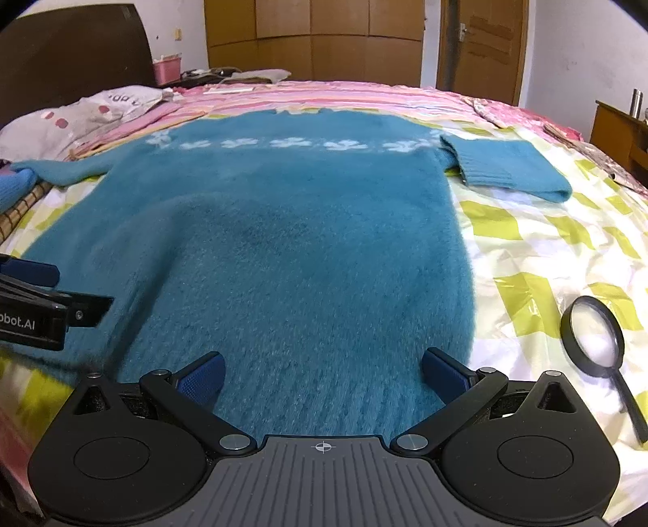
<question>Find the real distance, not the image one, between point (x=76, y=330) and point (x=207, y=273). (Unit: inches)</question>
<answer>approx. 4.1 in</answer>
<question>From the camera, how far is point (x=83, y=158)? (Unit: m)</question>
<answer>approx. 0.459 m</answer>
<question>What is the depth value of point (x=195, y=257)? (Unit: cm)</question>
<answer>approx. 19.4 cm</answer>
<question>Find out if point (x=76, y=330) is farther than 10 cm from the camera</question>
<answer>yes</answer>
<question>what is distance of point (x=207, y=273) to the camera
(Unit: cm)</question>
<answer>approx. 18.4 cm</answer>
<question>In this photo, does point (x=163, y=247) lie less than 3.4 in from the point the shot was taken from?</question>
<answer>no</answer>
